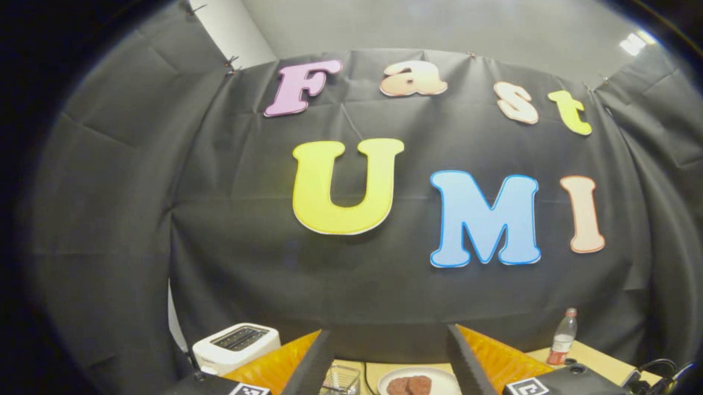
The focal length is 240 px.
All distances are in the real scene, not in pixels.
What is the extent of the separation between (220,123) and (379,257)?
926 mm

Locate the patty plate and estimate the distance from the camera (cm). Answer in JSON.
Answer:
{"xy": [419, 390], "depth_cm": 37.7}

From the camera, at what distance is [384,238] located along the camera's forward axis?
67.0 centimetres

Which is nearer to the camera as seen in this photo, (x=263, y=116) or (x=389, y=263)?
(x=389, y=263)

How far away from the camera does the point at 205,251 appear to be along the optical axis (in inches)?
28.86

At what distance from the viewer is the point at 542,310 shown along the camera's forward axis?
0.503 m

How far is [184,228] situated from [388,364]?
908 mm

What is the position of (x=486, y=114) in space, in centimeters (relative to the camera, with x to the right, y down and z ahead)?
(49.1, -37.8, 75.5)

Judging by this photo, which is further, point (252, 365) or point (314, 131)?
point (314, 131)

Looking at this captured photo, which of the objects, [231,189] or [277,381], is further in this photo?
[231,189]

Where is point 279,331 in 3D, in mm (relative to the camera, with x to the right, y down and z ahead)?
(-248, 472, 634)

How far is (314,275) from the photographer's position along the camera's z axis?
2.189 feet

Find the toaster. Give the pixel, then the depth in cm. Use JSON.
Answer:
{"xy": [236, 343], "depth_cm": 39.4}

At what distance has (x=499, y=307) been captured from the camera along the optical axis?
54.1 centimetres

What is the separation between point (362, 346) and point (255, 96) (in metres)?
1.190

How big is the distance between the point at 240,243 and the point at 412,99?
831mm

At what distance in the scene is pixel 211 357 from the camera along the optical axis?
1.009 feet

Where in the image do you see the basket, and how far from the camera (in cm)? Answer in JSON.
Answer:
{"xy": [339, 388], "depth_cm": 33.6}

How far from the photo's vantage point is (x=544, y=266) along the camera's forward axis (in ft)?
1.811

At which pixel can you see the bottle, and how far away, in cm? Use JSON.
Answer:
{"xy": [562, 337], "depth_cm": 33.3}

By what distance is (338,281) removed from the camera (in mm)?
652
